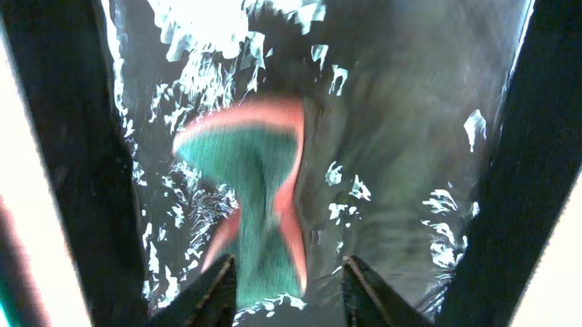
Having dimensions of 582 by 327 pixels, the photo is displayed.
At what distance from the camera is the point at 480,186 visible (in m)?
0.148

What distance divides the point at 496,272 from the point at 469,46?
0.347 ft

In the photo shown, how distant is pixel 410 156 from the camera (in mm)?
146

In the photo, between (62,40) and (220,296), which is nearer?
(220,296)

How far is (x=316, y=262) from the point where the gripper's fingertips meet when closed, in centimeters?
6.7

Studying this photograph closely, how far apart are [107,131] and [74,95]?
0.070 feet

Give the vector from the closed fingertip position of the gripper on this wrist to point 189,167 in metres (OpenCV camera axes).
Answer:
(-0.045, -0.032, 0.039)

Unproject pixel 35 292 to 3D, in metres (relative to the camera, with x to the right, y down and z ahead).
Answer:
(-0.144, 0.074, 0.167)

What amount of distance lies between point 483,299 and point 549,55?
115 millimetres

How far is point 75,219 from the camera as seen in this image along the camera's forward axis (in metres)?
0.108

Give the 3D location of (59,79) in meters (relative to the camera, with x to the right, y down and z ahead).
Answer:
(-0.077, -0.028, 0.098)

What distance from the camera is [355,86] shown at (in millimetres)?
132

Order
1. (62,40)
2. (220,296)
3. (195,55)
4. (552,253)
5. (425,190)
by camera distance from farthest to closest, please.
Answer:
(552,253), (425,190), (195,55), (62,40), (220,296)

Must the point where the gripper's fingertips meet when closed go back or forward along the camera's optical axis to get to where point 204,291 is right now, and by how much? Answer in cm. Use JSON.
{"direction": "back", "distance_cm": 2.7}

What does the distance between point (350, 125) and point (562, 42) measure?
0.276 ft

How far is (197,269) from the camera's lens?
0.505 ft

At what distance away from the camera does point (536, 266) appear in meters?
0.119

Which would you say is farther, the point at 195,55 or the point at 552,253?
the point at 552,253

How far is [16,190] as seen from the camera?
0.470ft

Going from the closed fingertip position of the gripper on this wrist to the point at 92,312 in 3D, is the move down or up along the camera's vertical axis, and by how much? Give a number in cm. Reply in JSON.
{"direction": "down", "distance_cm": 2.7}

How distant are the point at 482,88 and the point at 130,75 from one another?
0.513 feet

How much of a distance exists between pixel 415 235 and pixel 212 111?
126mm

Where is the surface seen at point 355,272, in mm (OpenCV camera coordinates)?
(18, 30, 79)

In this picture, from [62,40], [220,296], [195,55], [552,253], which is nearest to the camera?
[220,296]

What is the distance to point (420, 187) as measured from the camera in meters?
0.152

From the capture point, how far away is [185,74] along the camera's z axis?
12.4 centimetres
